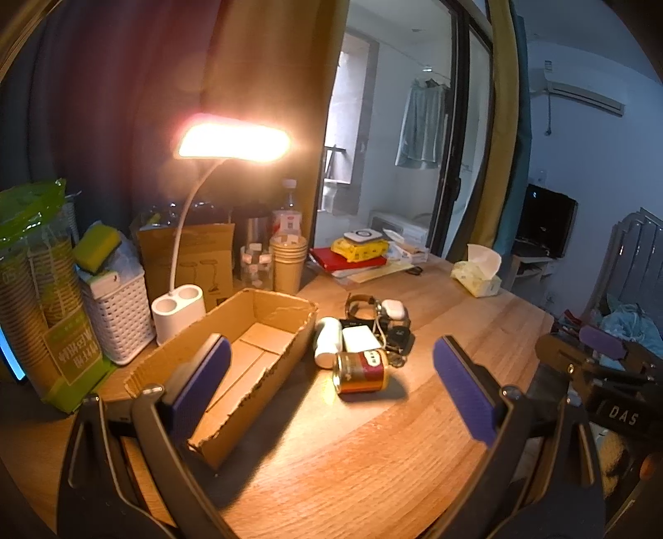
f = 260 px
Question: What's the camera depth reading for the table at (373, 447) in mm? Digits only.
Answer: 233

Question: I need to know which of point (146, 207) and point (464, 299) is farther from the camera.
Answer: point (464, 299)

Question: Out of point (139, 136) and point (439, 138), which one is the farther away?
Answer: point (439, 138)

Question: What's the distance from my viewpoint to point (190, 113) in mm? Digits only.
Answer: 335

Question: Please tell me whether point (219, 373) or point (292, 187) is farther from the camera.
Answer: point (292, 187)

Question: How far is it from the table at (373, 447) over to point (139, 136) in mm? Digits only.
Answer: 581

